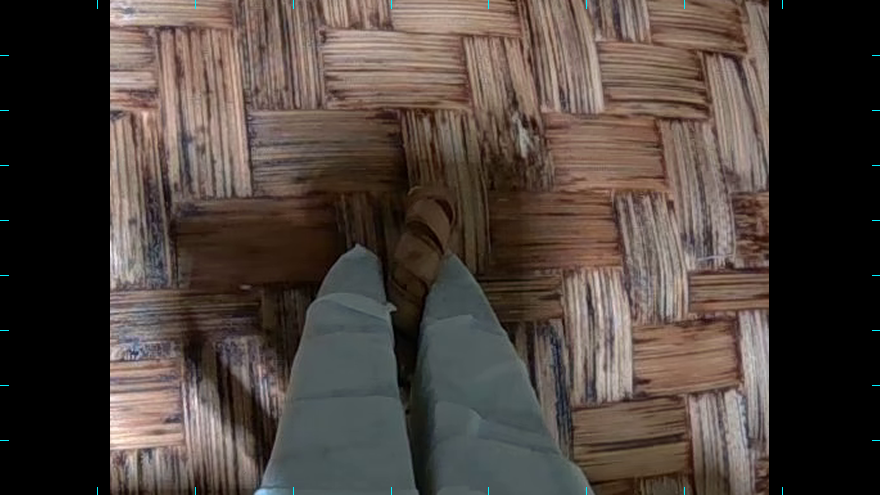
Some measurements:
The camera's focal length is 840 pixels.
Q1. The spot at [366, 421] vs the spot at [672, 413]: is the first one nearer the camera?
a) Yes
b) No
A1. a)

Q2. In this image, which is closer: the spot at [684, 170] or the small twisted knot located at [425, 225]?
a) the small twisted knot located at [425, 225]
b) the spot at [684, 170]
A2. a)

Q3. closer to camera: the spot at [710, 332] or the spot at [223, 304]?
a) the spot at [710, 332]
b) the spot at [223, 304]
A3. b)

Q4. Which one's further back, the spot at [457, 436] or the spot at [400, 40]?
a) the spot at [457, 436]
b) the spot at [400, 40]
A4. b)

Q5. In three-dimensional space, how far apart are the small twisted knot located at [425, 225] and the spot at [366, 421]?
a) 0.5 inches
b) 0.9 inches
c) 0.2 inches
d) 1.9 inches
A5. d)

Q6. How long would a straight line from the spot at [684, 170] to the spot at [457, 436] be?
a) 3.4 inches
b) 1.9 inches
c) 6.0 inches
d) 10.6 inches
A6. a)

